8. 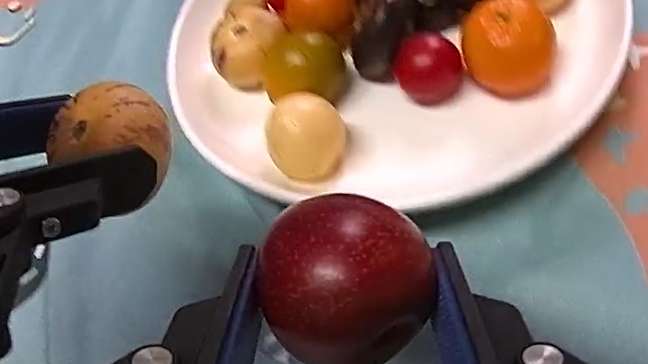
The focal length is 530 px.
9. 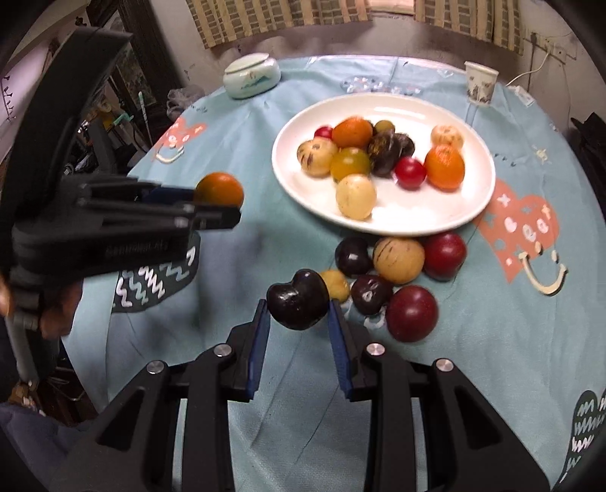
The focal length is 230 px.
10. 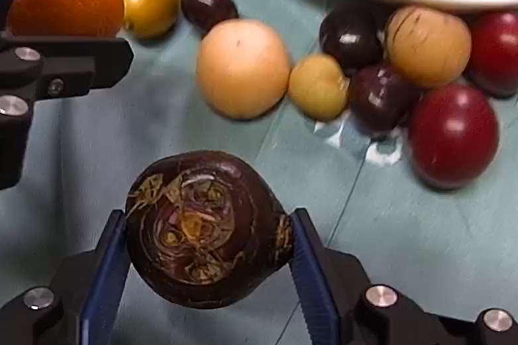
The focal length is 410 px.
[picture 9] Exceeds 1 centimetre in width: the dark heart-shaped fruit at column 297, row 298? Yes.
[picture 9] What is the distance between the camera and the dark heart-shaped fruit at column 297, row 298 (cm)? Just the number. 10.9
